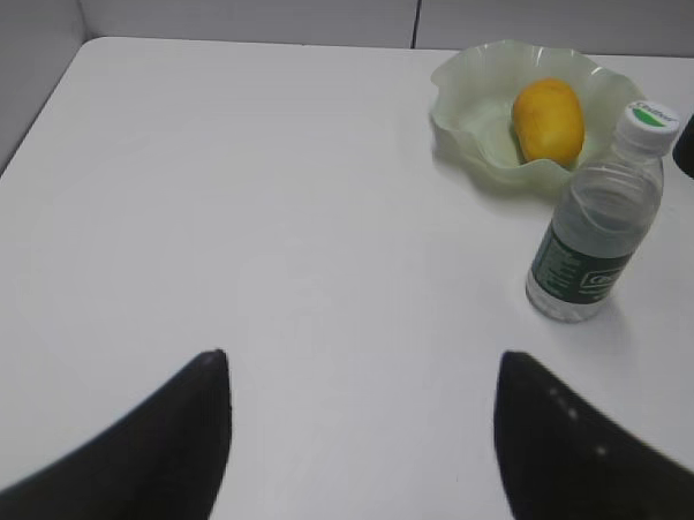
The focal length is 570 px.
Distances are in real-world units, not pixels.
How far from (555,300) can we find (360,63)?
14.93 inches

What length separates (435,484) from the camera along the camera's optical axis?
34.3cm

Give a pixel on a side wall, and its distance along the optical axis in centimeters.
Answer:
(25, 65), 53.5 centimeters

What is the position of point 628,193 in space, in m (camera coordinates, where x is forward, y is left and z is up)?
(0.340, -0.169, 0.040)

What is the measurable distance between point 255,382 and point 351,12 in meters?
0.47

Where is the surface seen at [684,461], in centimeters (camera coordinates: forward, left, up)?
(36.1, -21.0, -12.6)

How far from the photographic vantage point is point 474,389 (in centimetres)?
38.5

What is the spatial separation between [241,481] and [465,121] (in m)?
0.41

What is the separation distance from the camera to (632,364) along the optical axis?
1.329ft

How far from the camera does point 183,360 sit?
1.272 feet

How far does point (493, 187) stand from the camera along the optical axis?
0.52 metres

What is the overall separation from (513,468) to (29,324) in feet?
1.27

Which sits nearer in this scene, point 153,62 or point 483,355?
point 483,355

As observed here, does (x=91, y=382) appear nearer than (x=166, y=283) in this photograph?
Yes

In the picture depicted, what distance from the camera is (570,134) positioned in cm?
50.9

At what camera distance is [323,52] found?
0.67 metres

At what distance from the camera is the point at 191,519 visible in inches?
3.91

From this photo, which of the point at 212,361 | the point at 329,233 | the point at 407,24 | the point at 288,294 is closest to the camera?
the point at 212,361
